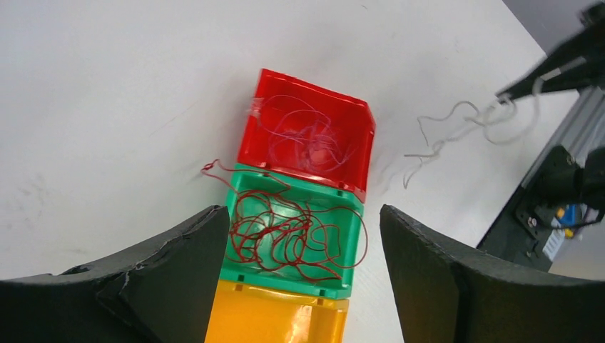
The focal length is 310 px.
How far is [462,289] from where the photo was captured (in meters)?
0.071

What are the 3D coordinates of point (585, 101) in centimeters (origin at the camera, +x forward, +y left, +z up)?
(65.0, -59.2, 15.4)

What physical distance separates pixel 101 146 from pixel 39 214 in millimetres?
97

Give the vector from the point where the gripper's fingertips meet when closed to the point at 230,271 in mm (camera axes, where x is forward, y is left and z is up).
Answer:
(163, 75, -80)

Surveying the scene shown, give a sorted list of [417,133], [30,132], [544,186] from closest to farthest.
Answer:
[30,132], [417,133], [544,186]

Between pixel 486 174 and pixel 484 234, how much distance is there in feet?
0.344

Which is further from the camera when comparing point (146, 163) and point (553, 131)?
point (553, 131)

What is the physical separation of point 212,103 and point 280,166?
0.149m

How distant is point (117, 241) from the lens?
35.6 centimetres

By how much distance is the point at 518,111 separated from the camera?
1.916ft

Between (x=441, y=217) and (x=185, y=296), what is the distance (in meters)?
0.467

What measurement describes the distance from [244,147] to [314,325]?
24.1cm

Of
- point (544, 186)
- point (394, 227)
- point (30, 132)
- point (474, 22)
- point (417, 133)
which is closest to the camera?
point (394, 227)

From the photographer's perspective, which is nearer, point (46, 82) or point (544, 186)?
point (46, 82)

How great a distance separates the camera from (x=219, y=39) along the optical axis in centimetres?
43.8

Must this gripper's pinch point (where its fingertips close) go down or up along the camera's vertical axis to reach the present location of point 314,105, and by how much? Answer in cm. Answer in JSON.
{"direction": "up", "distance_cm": 10.7}

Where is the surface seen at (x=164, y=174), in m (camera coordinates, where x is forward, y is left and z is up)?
(0.384, 0.177, 0.000)

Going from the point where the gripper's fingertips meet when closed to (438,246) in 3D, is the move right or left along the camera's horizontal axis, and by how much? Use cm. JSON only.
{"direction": "right", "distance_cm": 4.1}

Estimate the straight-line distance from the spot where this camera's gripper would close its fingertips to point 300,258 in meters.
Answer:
0.267

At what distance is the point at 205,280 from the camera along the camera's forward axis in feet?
0.384

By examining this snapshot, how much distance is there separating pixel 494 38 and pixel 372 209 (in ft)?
1.446

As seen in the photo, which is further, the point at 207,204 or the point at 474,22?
the point at 474,22

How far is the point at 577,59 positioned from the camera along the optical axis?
255 mm

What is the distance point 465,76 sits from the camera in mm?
562

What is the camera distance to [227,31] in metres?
0.445

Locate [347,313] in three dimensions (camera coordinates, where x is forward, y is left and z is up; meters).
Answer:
(0.381, -0.050, -0.171)

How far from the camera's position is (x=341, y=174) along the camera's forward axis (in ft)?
1.399
